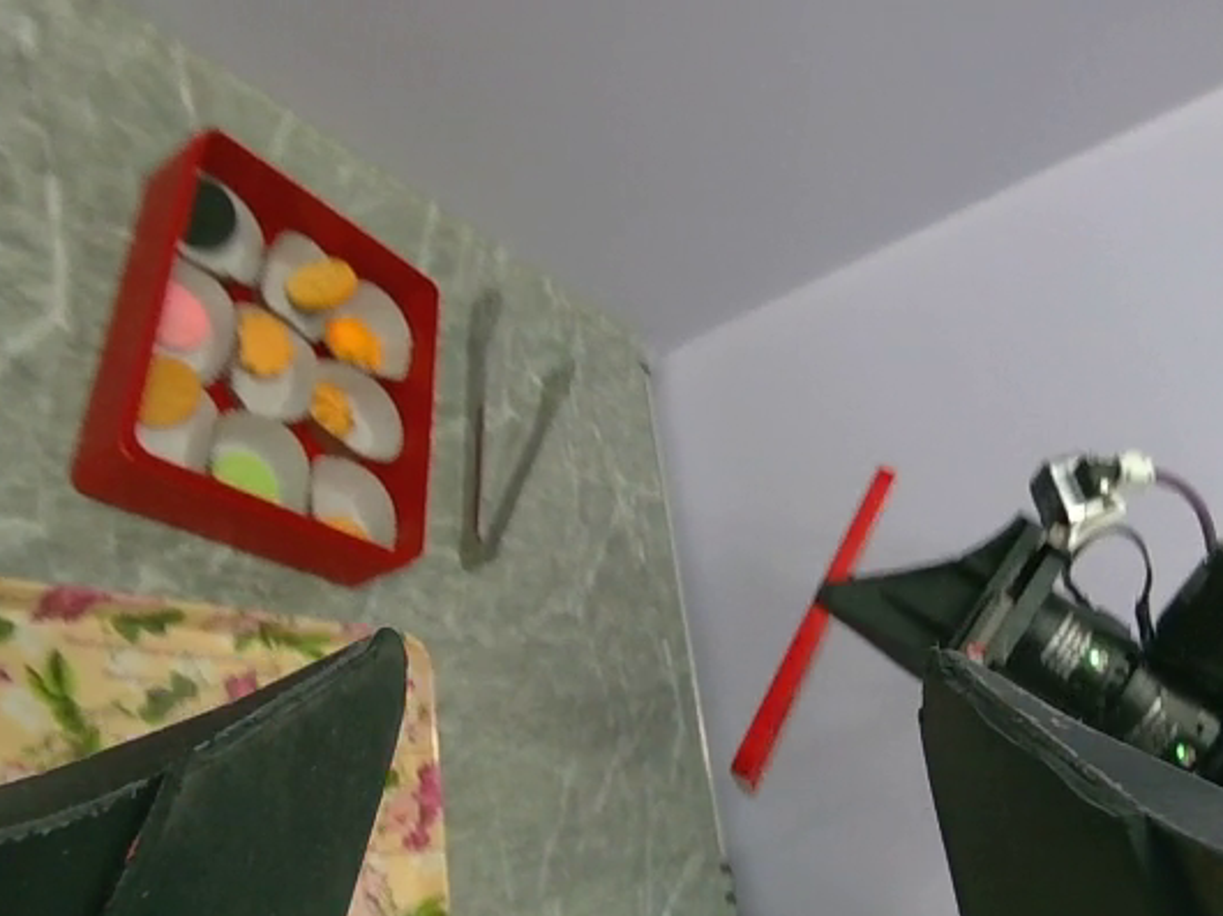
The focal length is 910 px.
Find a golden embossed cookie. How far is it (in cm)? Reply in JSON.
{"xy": [266, 342], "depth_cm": 60.6}
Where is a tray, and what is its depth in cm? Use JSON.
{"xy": [70, 670], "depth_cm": 46.2}
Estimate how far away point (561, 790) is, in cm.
75.7
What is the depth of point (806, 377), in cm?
105.3
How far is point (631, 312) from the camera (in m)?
1.077
